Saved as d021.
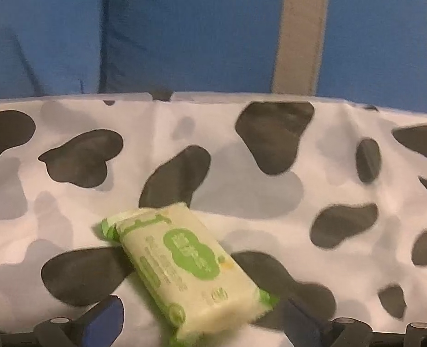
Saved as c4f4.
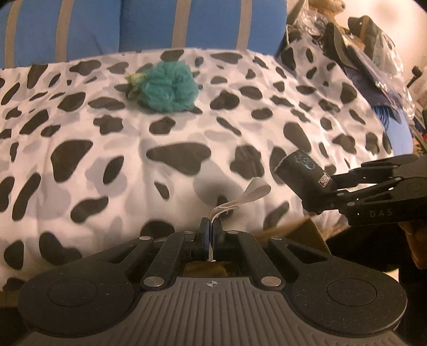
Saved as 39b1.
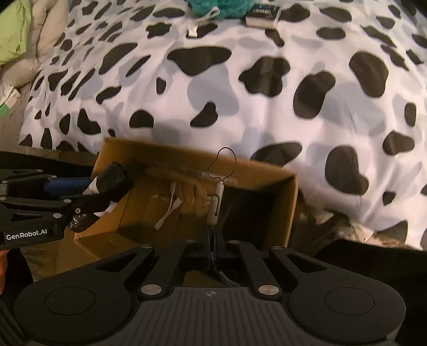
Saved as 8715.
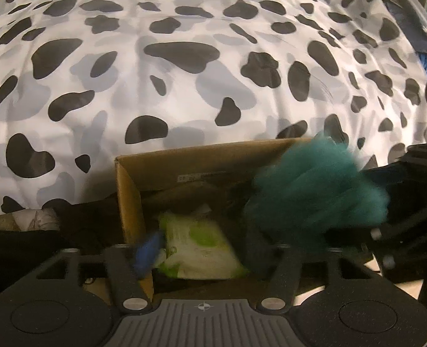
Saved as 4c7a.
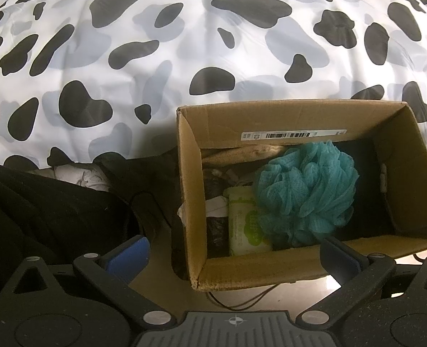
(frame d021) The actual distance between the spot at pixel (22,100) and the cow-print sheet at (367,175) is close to 0.328 m.
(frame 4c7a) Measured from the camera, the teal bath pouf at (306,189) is 0.254 m away.
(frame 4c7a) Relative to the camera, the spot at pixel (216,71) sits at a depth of 0.283 m.
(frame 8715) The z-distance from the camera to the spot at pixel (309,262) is 0.085 m.
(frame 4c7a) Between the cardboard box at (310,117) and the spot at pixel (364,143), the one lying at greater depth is the spot at pixel (364,143).
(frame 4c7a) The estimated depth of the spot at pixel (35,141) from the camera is 0.305 m.
